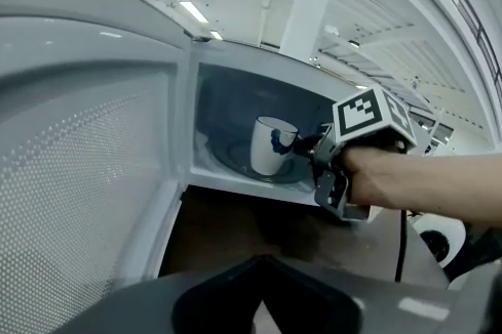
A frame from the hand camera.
Give me the depth of the white cup at (274,136).
A) 0.248m
B) 0.160m
A

How wide is the white cup at (274,136), for grasping purposes?
A) 0.024m
B) 0.041m
C) 0.071m
C

Measure the white cup at (274,136) for me, longest side.
A) 0.108m
B) 0.216m
A

